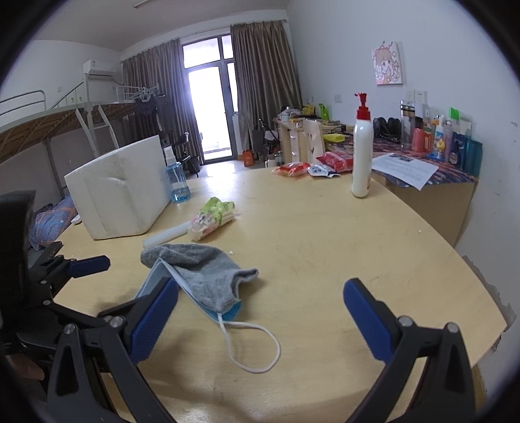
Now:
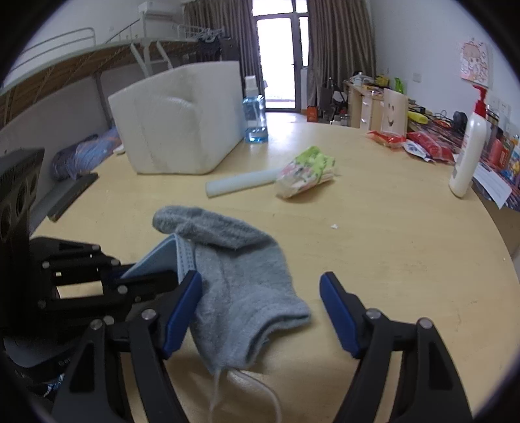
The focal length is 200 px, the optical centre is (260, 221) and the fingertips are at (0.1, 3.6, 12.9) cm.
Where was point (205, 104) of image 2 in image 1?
[135, 180]
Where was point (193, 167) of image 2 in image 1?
[134, 229]
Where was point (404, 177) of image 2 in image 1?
[303, 199]
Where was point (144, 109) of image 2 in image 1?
[92, 187]
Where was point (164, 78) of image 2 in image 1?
[103, 162]
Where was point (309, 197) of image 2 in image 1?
[215, 236]
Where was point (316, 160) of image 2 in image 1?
[216, 207]
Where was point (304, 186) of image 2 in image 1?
[206, 229]
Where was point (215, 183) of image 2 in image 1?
[150, 239]
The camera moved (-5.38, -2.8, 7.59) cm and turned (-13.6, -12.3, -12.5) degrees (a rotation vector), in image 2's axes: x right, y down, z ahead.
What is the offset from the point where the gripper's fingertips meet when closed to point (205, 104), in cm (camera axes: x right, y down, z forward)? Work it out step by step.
Same point in image 1: (135, 180)
Lens distortion: too large to triangulate
Depth by eye ≈ 22.2 cm
Right of the camera ≈ -7.2 cm
Down from the camera ≈ -15.3 cm
Offset = (right, down, depth) − fingertips = (-7.2, -15.3, 22.2) − (0.1, 3.6, 12.9) = (-7.3, -18.9, 9.3) cm
Between the fingers? no
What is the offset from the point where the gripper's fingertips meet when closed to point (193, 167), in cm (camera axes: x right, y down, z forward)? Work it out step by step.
Same point in image 1: (134, 229)
Lens distortion: too large to triangulate
Depth by eye ≈ 26.8 cm
Right of the camera ≈ -9.6 cm
Down from the camera ≈ -7.8 cm
Offset = (right, down, depth) − fingertips = (-9.6, -7.8, 26.8) − (0.1, 3.6, 12.9) = (-9.7, -11.4, 13.9) cm
Between the fingers? no
